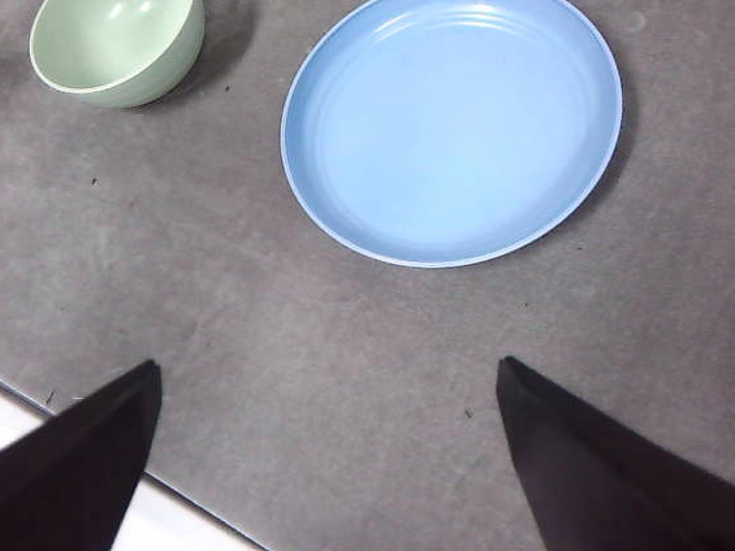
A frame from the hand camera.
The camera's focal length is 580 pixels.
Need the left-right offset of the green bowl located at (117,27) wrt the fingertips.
0.170 m left to line up with the green bowl.
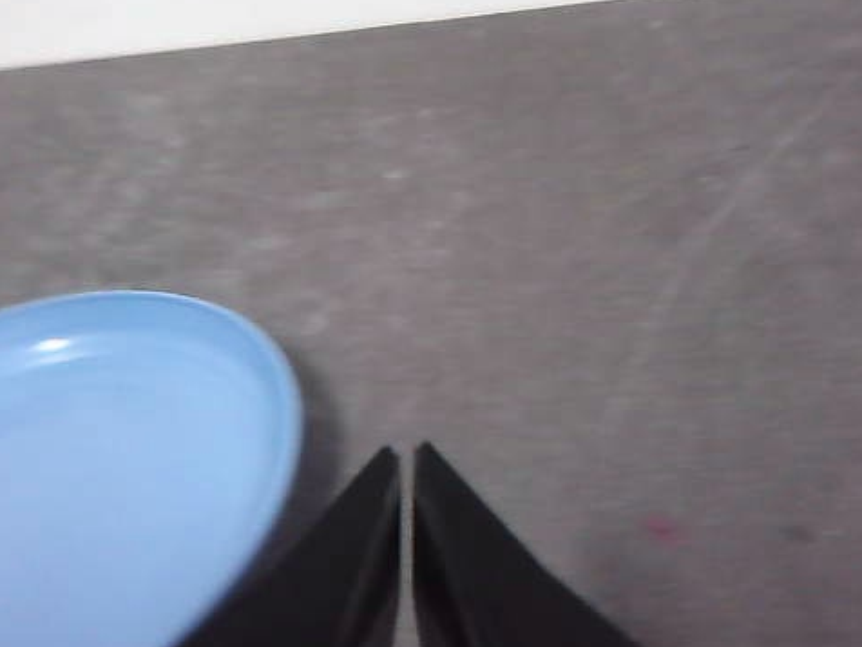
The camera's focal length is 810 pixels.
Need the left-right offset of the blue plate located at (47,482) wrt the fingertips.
0.128 m left to line up with the blue plate.
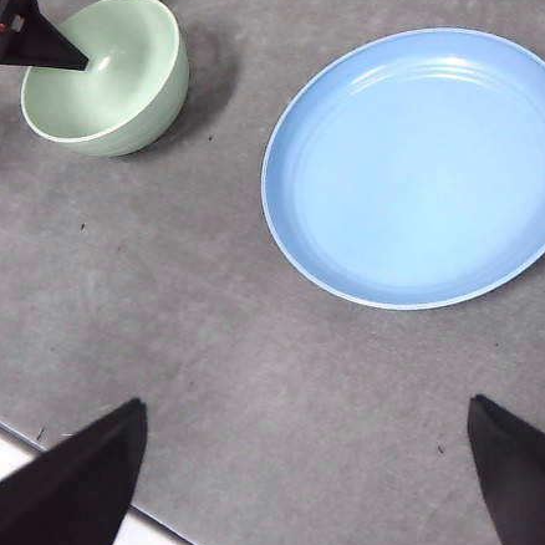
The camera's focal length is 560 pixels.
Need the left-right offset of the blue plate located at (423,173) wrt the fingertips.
0.077 m right to line up with the blue plate.
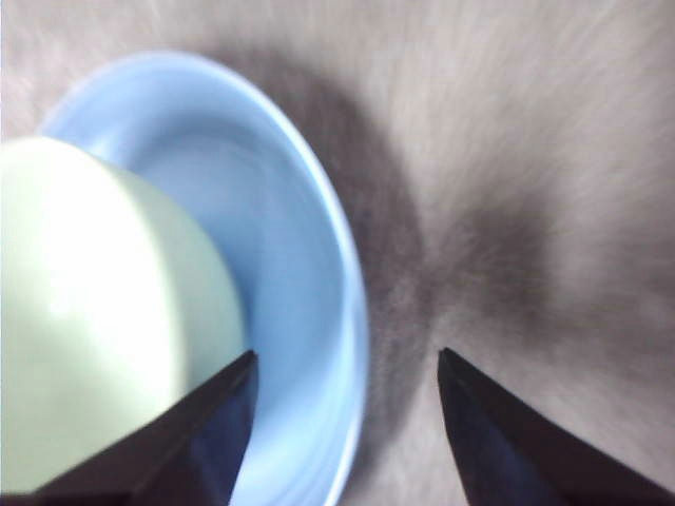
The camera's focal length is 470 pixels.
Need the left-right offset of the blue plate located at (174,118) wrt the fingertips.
0.068 m left to line up with the blue plate.
